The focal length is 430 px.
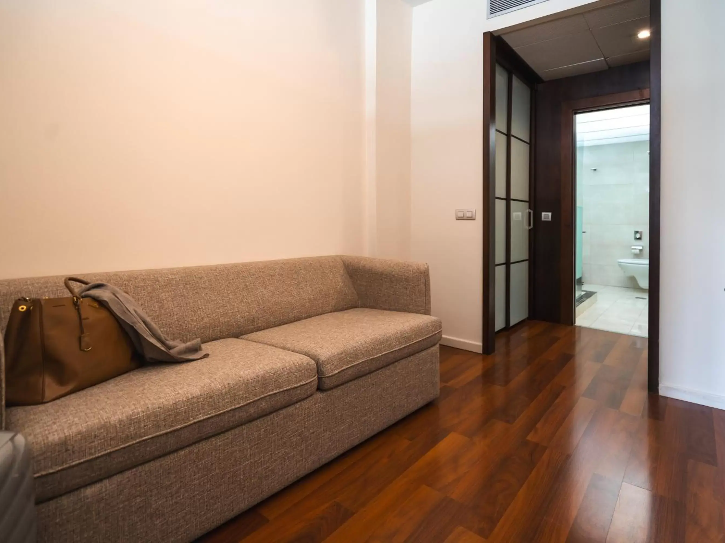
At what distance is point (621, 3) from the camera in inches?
105

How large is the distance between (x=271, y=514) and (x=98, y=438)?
25.4 inches

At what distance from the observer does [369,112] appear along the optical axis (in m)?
3.09

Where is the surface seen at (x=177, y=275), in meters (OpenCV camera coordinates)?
(-0.80, 0.02, 1.91)

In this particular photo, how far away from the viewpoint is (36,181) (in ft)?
5.55

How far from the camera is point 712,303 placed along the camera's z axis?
2.16m

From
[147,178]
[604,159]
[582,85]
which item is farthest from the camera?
[604,159]

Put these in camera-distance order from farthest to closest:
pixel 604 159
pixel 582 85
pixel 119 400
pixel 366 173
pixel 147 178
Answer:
pixel 604 159 > pixel 582 85 > pixel 366 173 > pixel 147 178 > pixel 119 400

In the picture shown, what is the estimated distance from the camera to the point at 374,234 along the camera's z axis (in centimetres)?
316

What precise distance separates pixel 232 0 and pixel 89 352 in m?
1.90

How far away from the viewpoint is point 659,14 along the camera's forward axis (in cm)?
221

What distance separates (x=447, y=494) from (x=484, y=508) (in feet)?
0.45

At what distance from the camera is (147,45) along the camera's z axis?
1.96 m

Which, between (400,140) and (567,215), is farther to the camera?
(567,215)

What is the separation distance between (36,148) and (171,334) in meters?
0.87

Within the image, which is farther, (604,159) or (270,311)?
(604,159)

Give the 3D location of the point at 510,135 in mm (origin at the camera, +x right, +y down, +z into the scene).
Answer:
(1309, -1199, 3732)

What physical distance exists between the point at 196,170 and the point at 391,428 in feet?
5.20

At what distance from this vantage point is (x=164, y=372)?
146 centimetres

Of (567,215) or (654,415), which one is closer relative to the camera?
(654,415)

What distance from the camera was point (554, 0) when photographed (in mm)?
2700

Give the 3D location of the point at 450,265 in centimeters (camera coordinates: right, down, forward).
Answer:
(68, -5, 330)

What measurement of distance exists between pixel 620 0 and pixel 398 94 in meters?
1.50
